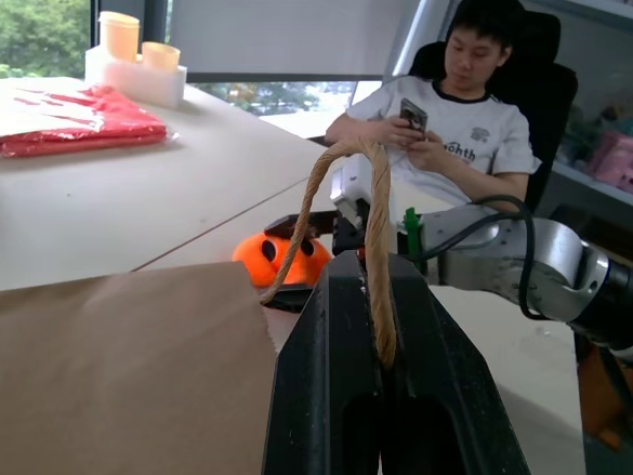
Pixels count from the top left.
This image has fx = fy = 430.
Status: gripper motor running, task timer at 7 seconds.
Given 2 m, is the person at x=450, y=118 nearer the camera than that? yes
More than 0.9 m between the camera and pixel x=408, y=86? yes
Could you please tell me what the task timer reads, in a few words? 7 seconds
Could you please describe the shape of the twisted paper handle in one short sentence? It is bent into an arch, like an upside-down U.
Please compute the straight-line distance between pixel x=414, y=133 and the person at x=450, y=118. A rough figure will do. 0.18 m
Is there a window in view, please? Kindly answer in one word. Yes
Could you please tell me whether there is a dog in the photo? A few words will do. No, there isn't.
